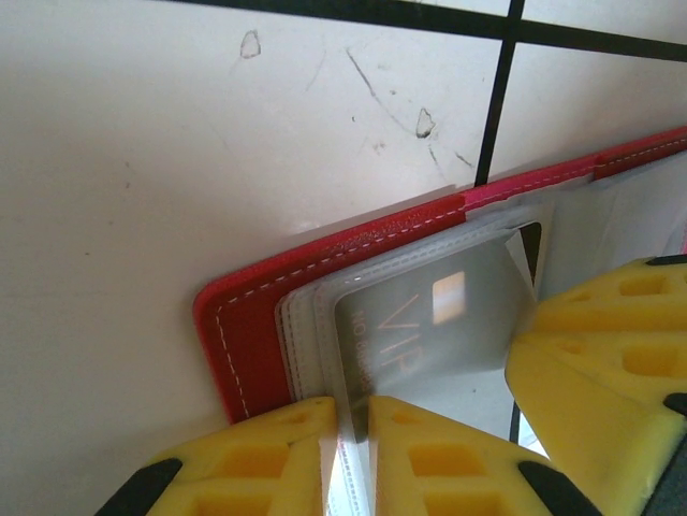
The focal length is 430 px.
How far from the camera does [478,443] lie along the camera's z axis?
2.69 inches

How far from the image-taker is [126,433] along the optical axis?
2.90 inches

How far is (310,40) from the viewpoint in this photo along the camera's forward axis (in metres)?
0.063

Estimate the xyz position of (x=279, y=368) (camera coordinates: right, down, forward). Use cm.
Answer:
(-1.2, 2.0, 8.1)

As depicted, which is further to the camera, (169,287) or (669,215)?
(669,215)

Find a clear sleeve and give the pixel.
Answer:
(311, 328)

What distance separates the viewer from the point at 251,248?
0.072 meters

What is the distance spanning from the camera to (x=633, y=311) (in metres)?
0.095

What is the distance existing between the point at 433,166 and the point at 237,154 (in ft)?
0.130

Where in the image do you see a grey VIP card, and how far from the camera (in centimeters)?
(428, 323), 9.3 centimeters

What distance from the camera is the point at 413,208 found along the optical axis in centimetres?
8.6

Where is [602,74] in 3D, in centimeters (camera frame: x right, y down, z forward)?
(6.2, -4.4, 9.9)

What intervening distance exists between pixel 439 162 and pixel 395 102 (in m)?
0.017

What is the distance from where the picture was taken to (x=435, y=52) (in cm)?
7.4

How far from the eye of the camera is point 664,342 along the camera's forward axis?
0.265 ft

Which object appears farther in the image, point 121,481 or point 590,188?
point 590,188

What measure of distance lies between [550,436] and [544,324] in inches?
1.09

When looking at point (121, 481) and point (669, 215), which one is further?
point (669, 215)

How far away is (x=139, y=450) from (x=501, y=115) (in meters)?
0.096
